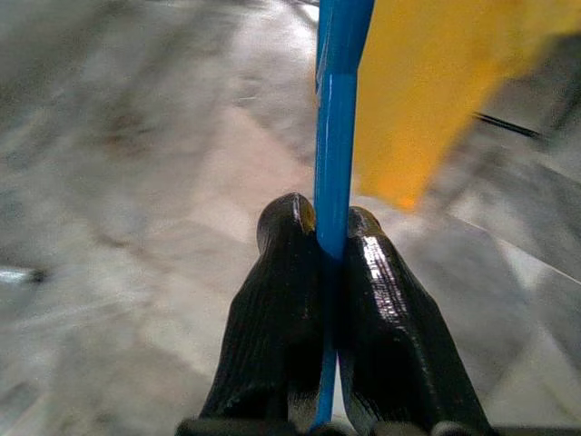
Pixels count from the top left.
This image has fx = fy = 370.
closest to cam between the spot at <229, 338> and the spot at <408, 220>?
The spot at <229, 338>
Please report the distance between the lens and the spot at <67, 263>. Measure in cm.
Approx. 82.1 cm
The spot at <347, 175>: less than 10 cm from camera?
Yes
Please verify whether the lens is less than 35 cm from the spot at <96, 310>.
No
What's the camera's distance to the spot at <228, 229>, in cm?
Approx. 86.8 cm
